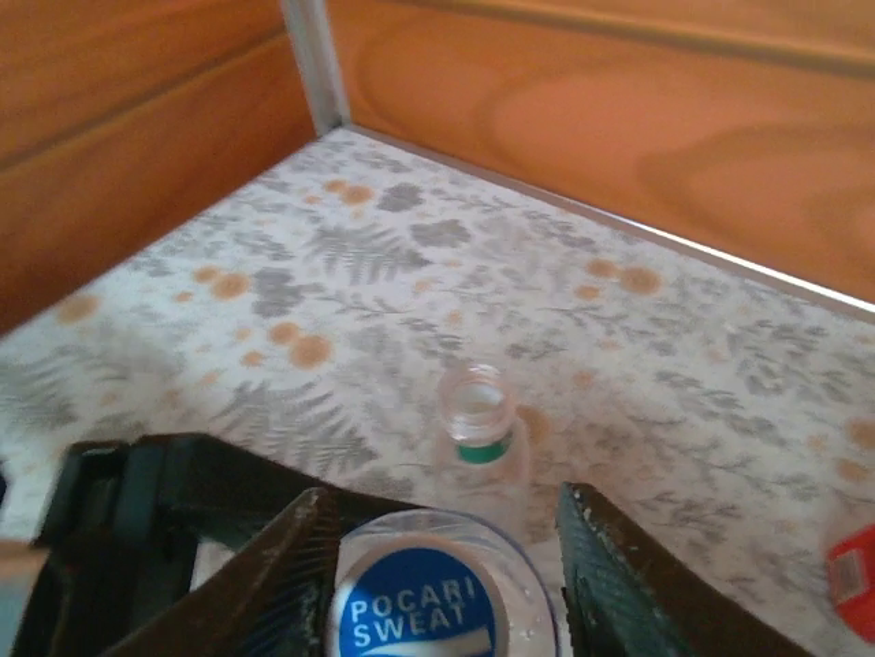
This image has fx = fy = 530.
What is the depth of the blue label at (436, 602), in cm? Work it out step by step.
Actual size ≈ 2.4 cm
Opposite edges: (345, 602), (491, 602)
Size in pixels = 491 - 345 = 146 px
Depth = focal length × actual size / size in pixels = 530 × 2.4 / 146 = 8.7 cm
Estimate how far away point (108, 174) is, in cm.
64.1
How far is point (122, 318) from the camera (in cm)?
56.9
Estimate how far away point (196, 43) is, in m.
0.657
